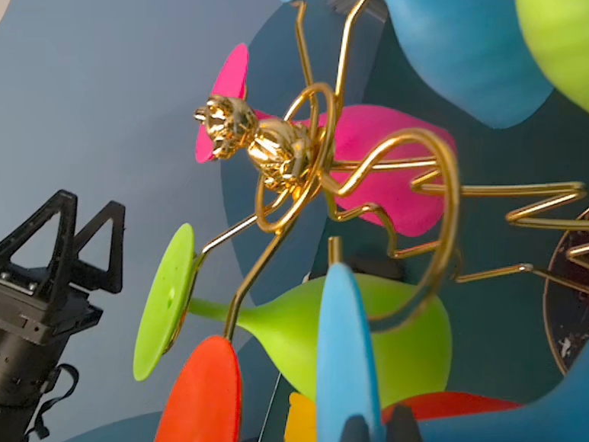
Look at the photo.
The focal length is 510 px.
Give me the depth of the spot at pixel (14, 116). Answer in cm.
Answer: 72.8
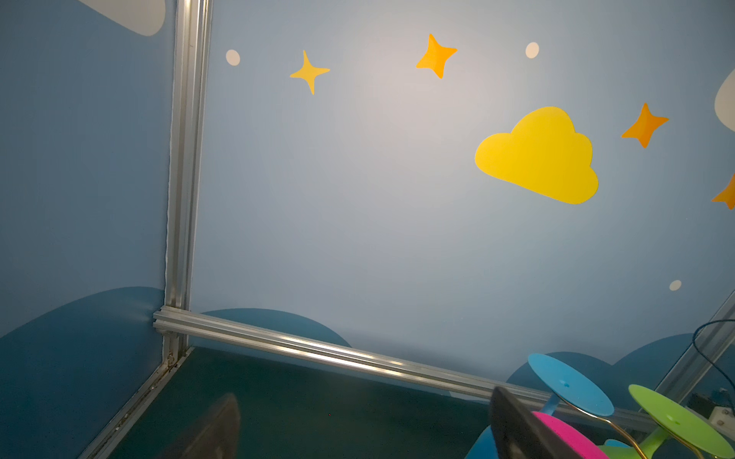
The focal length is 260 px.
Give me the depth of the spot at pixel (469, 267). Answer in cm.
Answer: 52.9
